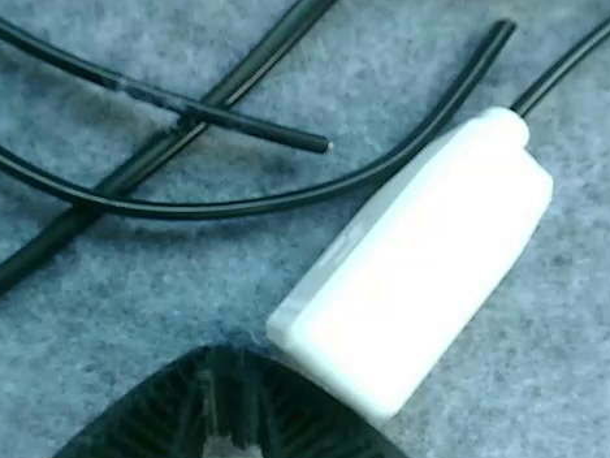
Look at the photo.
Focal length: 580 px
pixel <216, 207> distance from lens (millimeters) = 106
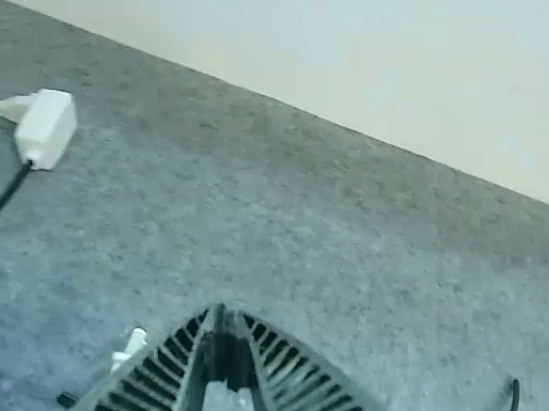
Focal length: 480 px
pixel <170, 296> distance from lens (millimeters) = 260
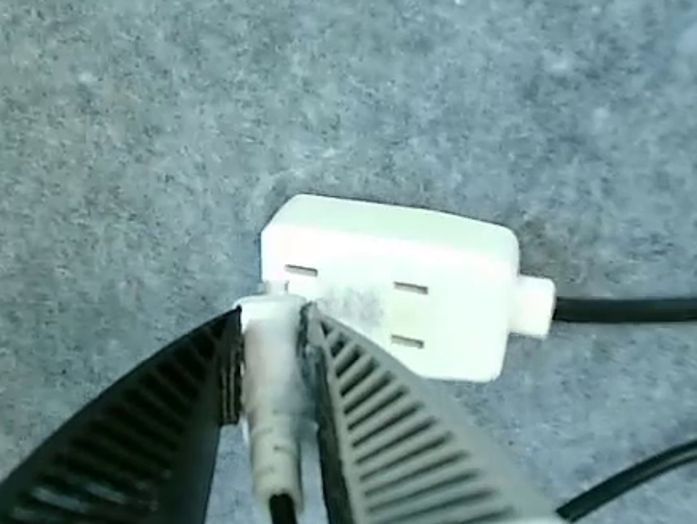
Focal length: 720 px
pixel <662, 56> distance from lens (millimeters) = 134
